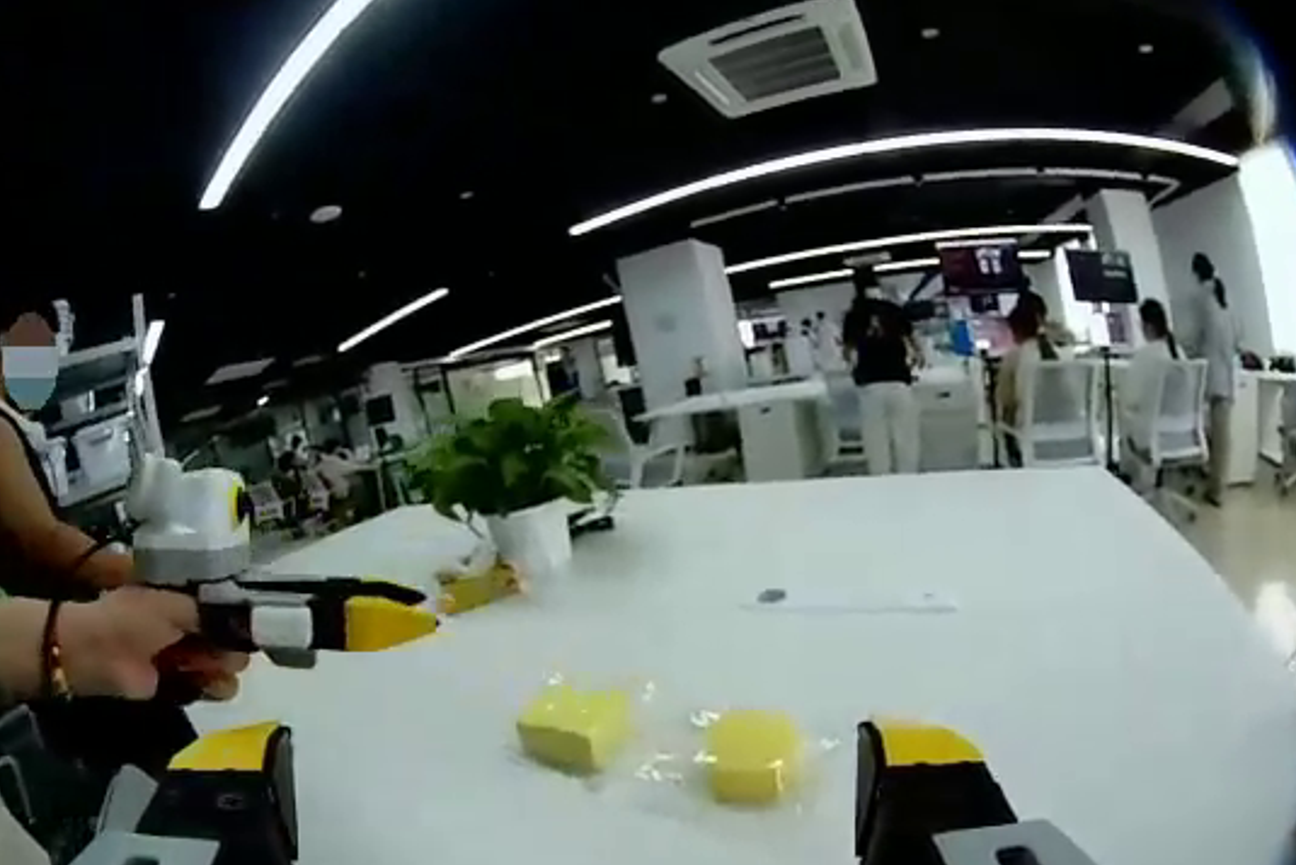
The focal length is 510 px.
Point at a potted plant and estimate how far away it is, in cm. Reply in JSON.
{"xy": [509, 466], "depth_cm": 80.0}
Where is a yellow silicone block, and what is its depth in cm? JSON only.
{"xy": [752, 745], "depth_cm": 34.3}
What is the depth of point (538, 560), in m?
0.91
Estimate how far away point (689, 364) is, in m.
5.60
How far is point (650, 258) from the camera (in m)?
5.52
